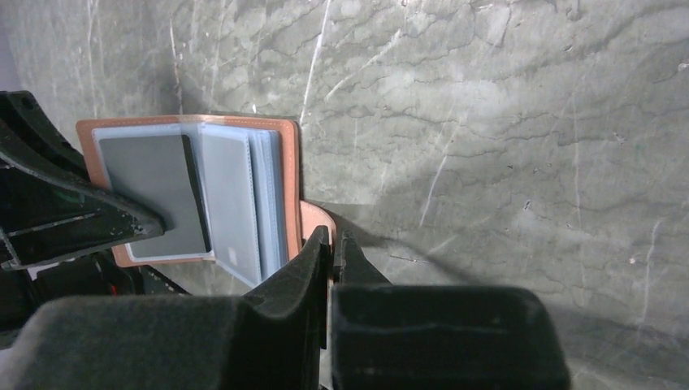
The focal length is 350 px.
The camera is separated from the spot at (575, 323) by 4.6 inches.
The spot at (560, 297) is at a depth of 4.6 inches.
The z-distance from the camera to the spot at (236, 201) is 8.0 inches.
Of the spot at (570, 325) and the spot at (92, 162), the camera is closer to the spot at (570, 325).
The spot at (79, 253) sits 8.6 inches from the camera.
